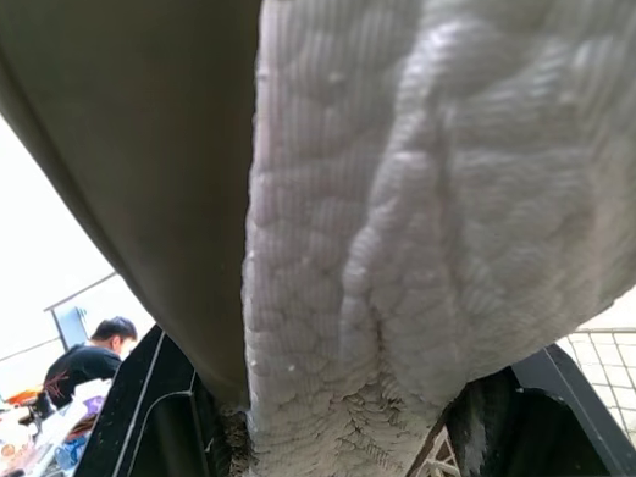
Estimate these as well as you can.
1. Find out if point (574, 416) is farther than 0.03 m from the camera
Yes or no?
yes
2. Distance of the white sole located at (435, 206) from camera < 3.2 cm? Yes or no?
no
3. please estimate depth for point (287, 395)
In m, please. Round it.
~0.06 m
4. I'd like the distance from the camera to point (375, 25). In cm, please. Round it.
~5 cm
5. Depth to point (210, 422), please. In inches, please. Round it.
~3 in
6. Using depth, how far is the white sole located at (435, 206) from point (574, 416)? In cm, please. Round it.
~3 cm
